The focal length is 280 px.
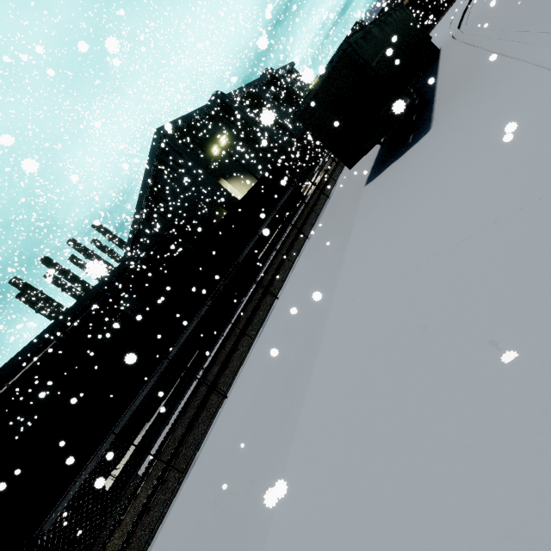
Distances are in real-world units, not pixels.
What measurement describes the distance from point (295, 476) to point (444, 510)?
2.04 metres

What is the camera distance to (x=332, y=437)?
142 inches

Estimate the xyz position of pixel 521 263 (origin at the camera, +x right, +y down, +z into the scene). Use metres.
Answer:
(2.71, -0.14, 3.04)

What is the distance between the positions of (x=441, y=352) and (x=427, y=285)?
1227 mm

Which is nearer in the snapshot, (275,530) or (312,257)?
(275,530)

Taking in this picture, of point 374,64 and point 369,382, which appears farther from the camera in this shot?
point 374,64

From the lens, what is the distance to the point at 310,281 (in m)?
9.25

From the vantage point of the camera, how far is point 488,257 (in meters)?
3.46

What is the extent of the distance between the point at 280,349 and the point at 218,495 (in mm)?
3340

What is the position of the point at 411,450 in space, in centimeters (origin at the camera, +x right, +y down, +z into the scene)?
(132, 171, 269)

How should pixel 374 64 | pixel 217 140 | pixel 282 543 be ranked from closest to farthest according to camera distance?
pixel 282 543 → pixel 374 64 → pixel 217 140

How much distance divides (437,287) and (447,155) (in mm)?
4294

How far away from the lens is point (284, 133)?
43.1m

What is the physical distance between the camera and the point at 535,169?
381cm

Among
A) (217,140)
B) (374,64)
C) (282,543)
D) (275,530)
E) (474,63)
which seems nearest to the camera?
(282,543)

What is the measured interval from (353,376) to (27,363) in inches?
1191

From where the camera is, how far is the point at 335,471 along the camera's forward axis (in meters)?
3.24

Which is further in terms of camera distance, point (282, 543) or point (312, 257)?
point (312, 257)

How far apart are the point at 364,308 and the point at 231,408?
15.9ft

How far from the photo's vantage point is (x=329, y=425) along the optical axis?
3.81 meters

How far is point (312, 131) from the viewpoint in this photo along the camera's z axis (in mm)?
10047

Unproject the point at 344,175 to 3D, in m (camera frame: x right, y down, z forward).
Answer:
(4.33, -6.26, 17.20)

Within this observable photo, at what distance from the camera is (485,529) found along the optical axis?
192 centimetres
